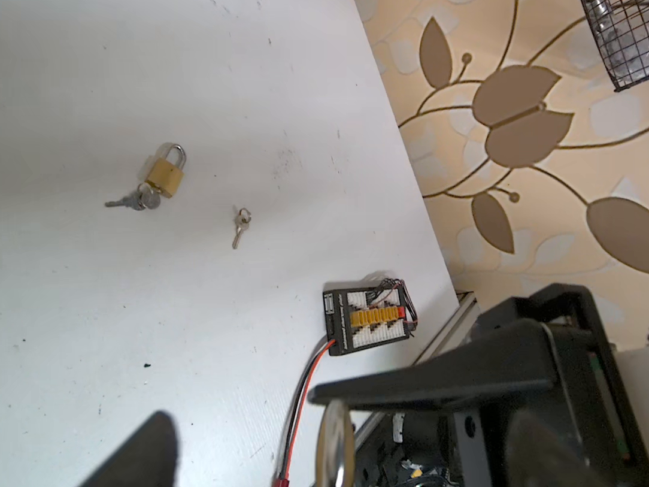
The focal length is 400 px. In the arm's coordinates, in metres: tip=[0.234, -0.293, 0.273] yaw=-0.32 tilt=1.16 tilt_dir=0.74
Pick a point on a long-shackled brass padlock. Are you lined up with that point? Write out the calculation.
Long-shackled brass padlock: at (164, 175)
Going straight down, the gripper lands at: (29, 432)
Error right in the picture ≈ 0.041 m
Error up in the picture ≈ 0.182 m
Picture right, in the arm's axes = (cos(yaw), sin(yaw)) = (cos(-0.32), sin(-0.32)) = (0.949, -0.315)
Picture up, in the arm's axes = (-sin(yaw), cos(yaw)) = (0.315, 0.949)
Move = error right × picture right + error up × picture up = 0.041 × (0.949, -0.315) + 0.182 × (0.315, 0.949) = (0.096, 0.160) m
New position = tip + move = (0.234, -0.293) + (0.096, 0.160) = (0.330, -0.133) m
Length of the move = √(0.096² + 0.160²) = 0.187 m
Lined up (within 0.02 m)? 0.187 ≥ 0.02, so no
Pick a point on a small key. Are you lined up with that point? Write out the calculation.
Small key: at (245, 213)
Going straight down, the gripper lands at: (29, 432)
Error right in the picture ≈ 0.125 m
Error up in the picture ≈ 0.178 m
Picture right, in the arm's axes = (cos(yaw), sin(yaw)) = (cos(-0.32), sin(-0.32)) = (0.949, -0.315)
Picture up, in the arm's axes = (-sin(yaw), cos(yaw)) = (0.315, 0.949)
Move = error right × picture right + error up × picture up = 0.125 × (0.949, -0.315) + 0.178 × (0.315, 0.949) = (0.175, 0.130) m
New position = tip + move = (0.234, -0.293) + (0.175, 0.130) = (0.409, -0.163) m
Length of the move = √(0.175² + 0.130²) = 0.218 m
Lined up (within 0.02 m)? 0.218 ≥ 0.02, so no
